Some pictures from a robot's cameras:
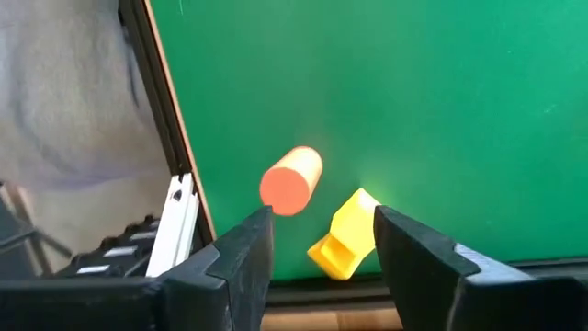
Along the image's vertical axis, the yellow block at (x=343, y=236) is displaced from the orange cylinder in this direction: down.
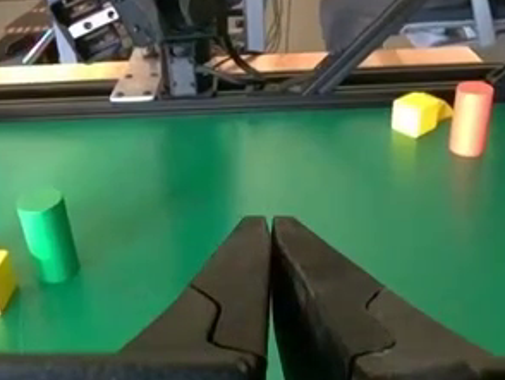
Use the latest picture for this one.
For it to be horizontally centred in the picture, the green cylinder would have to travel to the right.
